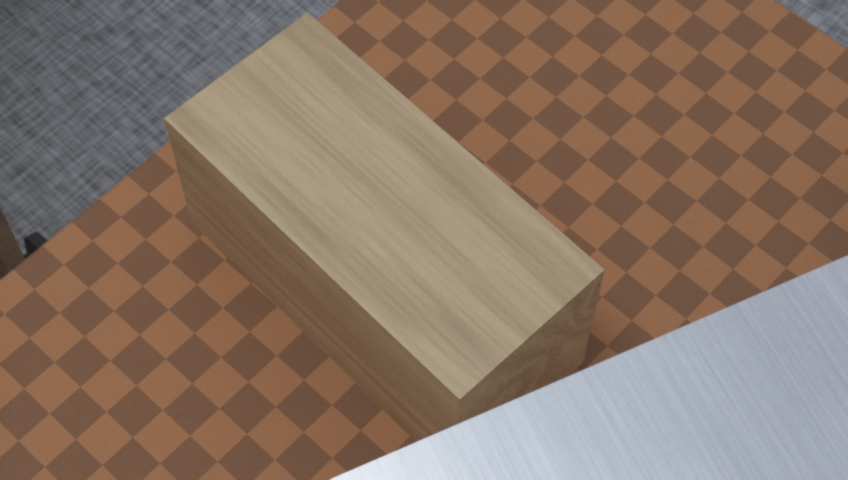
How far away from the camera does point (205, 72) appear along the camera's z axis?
1.699m

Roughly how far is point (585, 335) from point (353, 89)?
0.104 m

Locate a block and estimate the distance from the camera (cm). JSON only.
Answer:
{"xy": [381, 233], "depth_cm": 43.4}

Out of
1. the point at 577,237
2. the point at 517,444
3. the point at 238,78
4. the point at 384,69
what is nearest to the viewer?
the point at 517,444

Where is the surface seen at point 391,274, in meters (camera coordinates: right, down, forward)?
(-0.009, 0.010, 0.428)

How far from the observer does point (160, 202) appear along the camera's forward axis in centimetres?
51.2

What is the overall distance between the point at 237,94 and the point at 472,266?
92 mm

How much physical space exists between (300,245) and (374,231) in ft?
0.071

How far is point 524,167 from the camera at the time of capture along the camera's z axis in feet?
1.704

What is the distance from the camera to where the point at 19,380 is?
1.573ft

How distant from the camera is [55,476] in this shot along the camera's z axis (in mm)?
464

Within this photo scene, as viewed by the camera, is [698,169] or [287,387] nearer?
[287,387]

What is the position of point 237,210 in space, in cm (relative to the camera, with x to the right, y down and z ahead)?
(-5.7, -0.9, 45.7)

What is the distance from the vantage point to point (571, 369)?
18.83 inches

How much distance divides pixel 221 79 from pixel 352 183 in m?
0.056

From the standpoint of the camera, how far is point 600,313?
0.492m

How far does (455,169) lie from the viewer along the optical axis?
44.5 centimetres

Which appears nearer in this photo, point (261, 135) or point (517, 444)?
point (517, 444)
